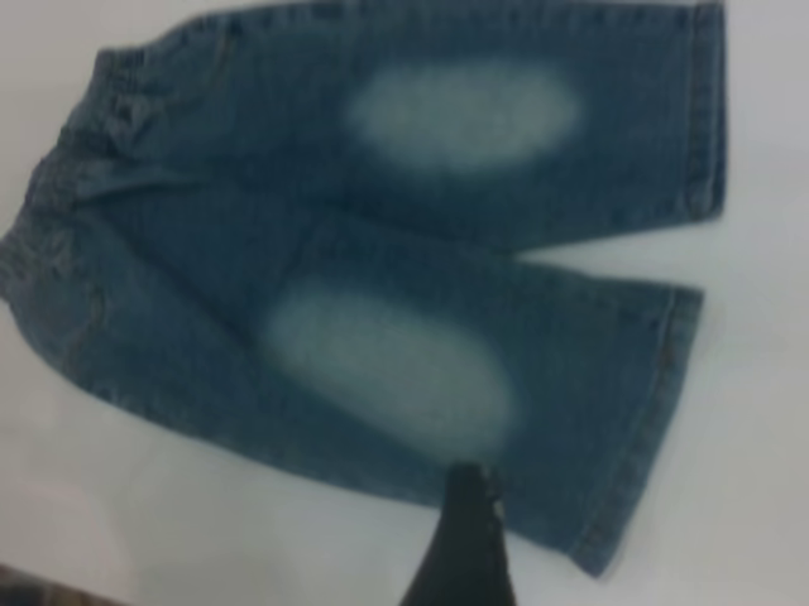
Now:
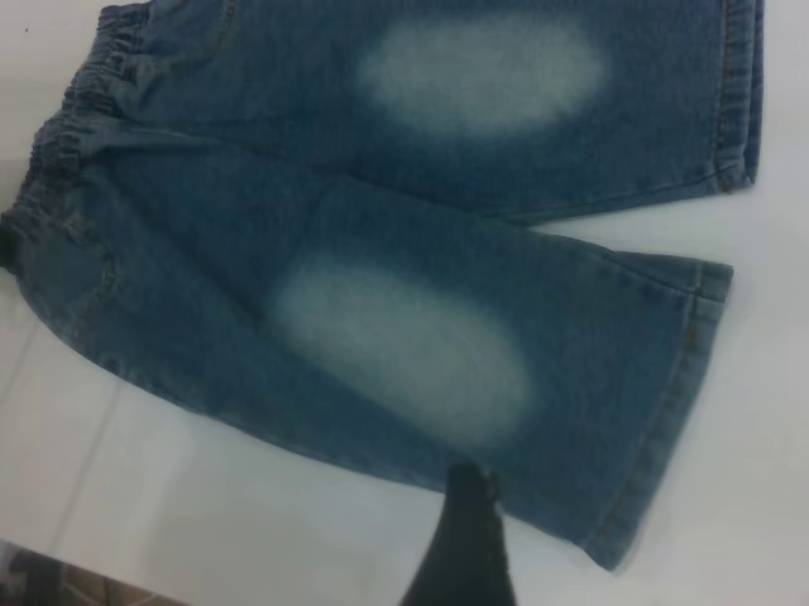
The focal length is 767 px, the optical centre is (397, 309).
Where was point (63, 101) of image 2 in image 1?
[59, 138]
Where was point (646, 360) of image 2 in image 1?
[624, 379]
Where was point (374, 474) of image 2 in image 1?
[364, 492]
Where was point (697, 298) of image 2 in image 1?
[671, 320]
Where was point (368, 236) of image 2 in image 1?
[357, 265]
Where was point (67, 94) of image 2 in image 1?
[63, 130]
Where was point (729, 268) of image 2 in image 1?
[701, 291]
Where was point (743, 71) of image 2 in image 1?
[709, 113]
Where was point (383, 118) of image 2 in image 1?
[370, 155]
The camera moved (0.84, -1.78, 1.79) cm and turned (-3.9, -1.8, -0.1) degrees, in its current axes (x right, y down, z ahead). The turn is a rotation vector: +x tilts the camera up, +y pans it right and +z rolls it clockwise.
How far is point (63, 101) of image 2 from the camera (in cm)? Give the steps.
Match in image 1: (59, 138)
Lens distortion: small
Without the rotation = (59, 138) rotated by (3.9, 1.8, 0.1) degrees = (82, 84)
Disparity in x = 82 − 63 = 19 px
Pixels from centre = 82 − 397 = -315 px
Depth = (focal length × move right − pixels from centre × move ahead) ÷ disparity = (767 × 0.84 − (-315) × 1.79) ÷ 19 = (644.28 − (-563.85)) ÷ 19 = 1208.13 ÷ 19 = 63.6 cm
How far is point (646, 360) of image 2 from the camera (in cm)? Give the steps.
Match in image 1: (624, 379)
Lens distortion: small
Without the rotation = (624, 379) rotated by (3.9, 1.8, 0.1) degrees = (649, 327)
Disparity in y = 327 − 360 = -33 px
Pixels from centre = 327 − 309 = 18 px
Depth = (focal length × move down − pixels from centre × move ahead) ÷ disparity = (767 × (-1.78) − 18 × 1.79) ÷ (-33) = (-1365.26 − 32.22) ÷ (-33) = -1397.48 ÷ (-33) = 42.3 cm
